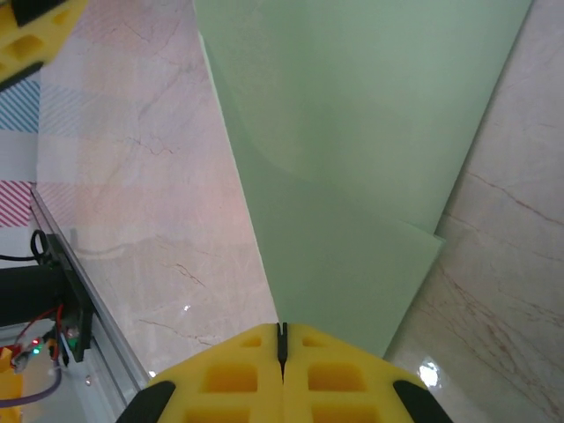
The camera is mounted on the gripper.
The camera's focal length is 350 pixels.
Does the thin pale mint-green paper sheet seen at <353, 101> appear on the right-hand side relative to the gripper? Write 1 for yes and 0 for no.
1
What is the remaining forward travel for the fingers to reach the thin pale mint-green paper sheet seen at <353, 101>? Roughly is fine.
Approximately 0.04 meters
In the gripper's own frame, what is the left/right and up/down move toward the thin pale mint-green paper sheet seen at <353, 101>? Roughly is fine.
Right 0.02 meters / up 0.06 meters
